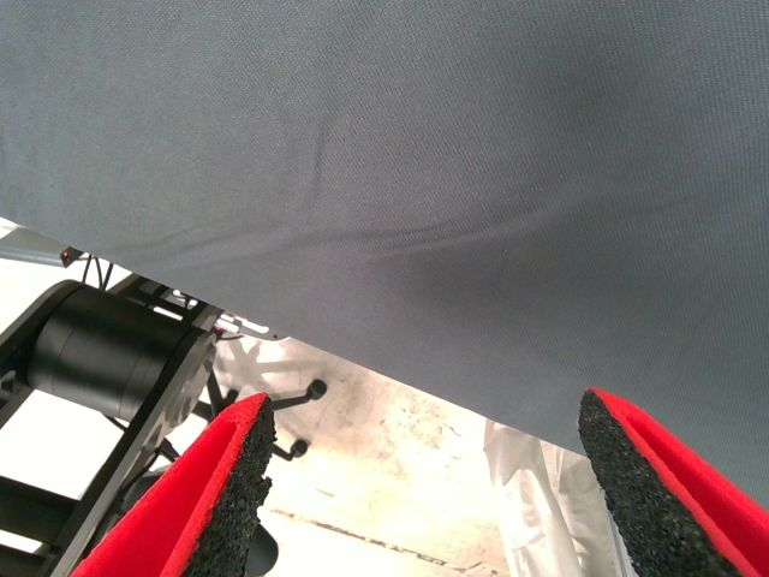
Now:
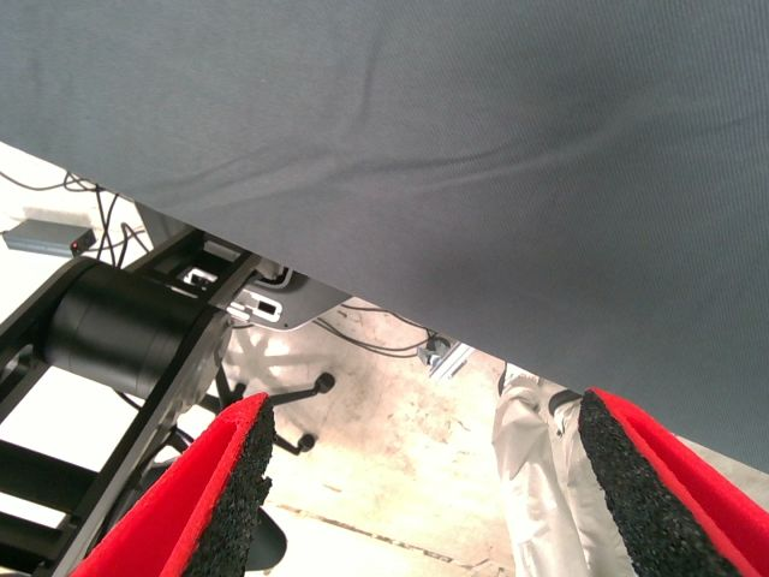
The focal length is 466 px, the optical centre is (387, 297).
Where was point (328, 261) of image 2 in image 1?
[290, 317]
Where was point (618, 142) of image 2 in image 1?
[558, 219]
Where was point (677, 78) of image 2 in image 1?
[609, 165]
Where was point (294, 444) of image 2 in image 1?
[287, 449]
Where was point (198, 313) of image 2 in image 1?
[182, 336]
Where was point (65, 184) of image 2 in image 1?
hidden
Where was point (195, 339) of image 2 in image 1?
[179, 362]
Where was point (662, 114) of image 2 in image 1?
[598, 196]
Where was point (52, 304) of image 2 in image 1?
[34, 330]
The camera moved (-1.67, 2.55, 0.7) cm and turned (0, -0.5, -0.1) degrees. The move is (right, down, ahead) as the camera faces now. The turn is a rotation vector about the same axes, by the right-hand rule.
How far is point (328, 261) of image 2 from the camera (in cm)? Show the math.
Match in image 1: (290, 317)
Lens distortion: small
Without the rotation = (290, 317) rotated by (0, 0.5, 0.1) degrees = (294, 317)
Disparity in y = 317 - 261 = 56 px
Pixels from centre = 317 - 297 = 20 px
Depth = (focal length · move down - pixels from centre · move ahead) / disparity = (466 · 2.55 - 20 · 0.7) / 56 = (1188.3 - 14) / 56 = 1174.3 / 56 = 21.0 cm
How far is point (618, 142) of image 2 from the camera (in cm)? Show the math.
Match in image 1: (558, 219)
Lens distortion: small
Without the rotation = (558, 219) rotated by (0, 0.5, 0.1) degrees = (563, 219)
Disparity in y = 219 - 142 = 77 px
Pixels from centre = 219 - 297 = -78 px
Depth = (focal length · move down - pixels from centre · move ahead) / disparity = (466 · 2.55 - (-78) · 0.7) / 77 = (1188.3 - (-54.6)) / 77 = 1242.9 / 77 = 16.1 cm
